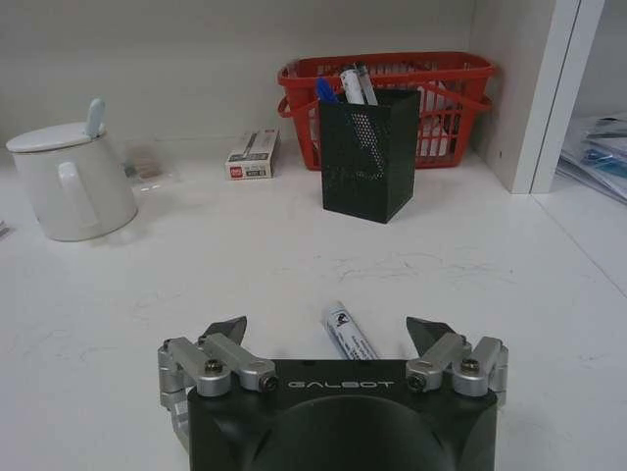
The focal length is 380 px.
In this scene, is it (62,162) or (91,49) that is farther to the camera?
(91,49)

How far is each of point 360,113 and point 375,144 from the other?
30mm

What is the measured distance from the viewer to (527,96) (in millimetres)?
366

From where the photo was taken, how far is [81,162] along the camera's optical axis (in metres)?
0.346

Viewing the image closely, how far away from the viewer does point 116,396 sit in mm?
219

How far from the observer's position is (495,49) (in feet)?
1.465

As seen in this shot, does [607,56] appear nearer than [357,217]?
No

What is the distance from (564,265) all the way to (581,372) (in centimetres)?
10.8

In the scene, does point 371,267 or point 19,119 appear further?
point 19,119

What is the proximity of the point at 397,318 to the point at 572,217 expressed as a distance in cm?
22.3

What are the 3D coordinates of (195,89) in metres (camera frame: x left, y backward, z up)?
(0.181, -0.608, 0.236)

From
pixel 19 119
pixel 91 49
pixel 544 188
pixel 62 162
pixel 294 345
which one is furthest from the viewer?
pixel 19 119

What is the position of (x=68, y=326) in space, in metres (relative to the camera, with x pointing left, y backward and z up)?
(0.173, -0.273, -0.064)

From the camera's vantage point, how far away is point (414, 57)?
1.798 feet

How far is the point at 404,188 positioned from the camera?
38.3 cm

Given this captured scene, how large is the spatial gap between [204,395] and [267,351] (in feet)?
0.414

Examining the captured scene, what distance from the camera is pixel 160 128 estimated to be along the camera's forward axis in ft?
2.122

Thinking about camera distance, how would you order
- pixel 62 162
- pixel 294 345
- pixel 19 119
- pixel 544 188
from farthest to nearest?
pixel 19 119 → pixel 544 188 → pixel 62 162 → pixel 294 345

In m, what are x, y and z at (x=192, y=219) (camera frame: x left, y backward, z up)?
(0.122, -0.402, 0.019)

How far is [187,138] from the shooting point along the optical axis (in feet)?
2.139

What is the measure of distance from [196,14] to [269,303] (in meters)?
0.479

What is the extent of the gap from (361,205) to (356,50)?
0.307 metres

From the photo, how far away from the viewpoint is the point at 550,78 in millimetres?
343
